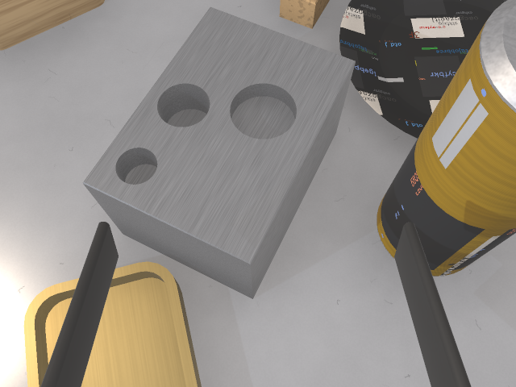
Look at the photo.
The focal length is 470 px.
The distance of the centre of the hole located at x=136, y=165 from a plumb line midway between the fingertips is 6.5 centimeters.
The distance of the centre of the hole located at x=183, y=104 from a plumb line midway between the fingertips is 8.0 centimeters.
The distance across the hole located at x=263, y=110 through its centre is 2.9 centimeters.
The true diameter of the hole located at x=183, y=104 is 2.3 centimeters.
